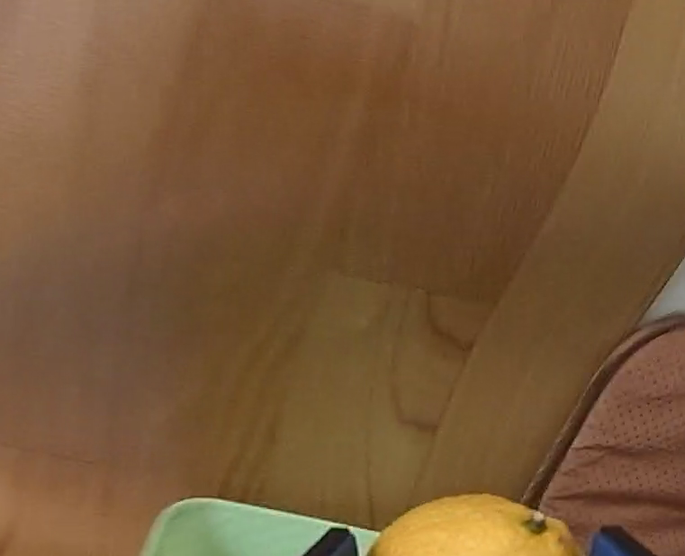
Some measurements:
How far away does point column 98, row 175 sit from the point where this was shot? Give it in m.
0.272 m
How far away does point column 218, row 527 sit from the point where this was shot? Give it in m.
0.333 m
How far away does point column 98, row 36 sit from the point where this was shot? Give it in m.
0.252 m
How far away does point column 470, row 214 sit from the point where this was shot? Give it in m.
0.294 m
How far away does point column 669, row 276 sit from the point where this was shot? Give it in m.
0.323 m
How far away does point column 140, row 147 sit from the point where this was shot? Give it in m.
0.269 m
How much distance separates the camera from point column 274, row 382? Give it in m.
0.325 m
